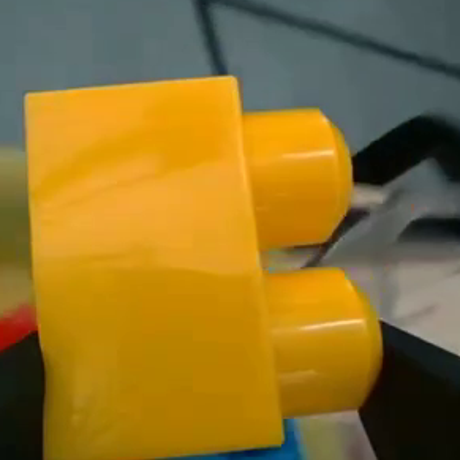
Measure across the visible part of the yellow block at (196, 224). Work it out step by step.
True size ≈ 6.4 cm
Edges: (184, 81), (216, 452)
Size in the image = √((216 − 184)² + (452 − 81)²) = 372 px
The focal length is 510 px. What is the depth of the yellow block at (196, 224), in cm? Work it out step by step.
Distance from the camera = focal length × true size / size in the image = 510 × 6.4 / 372 = 8.8 cm
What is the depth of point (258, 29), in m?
1.855
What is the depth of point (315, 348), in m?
0.086
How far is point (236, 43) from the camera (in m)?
1.754
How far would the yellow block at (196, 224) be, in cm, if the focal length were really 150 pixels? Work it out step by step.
Distance from the camera = focal length × true size / size in the image = 150 × 6.4 / 372 = 2.6 cm
